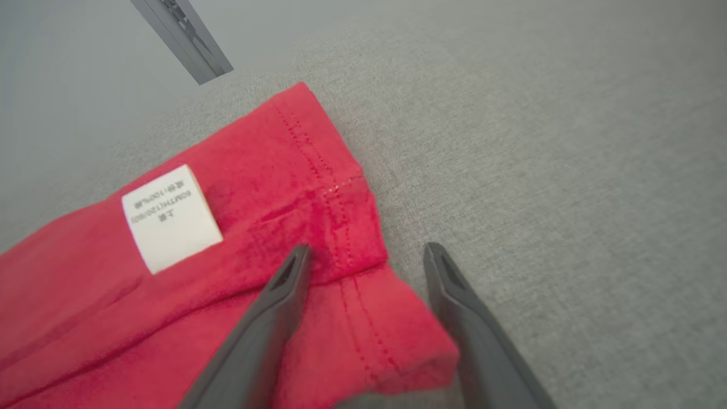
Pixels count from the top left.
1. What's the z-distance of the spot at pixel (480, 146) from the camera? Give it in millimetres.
Its depth is about 114 millimetres.
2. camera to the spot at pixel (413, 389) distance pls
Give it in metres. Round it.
Close to 0.08 metres.
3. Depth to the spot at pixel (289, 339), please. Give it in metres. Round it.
About 0.09 metres from the camera.
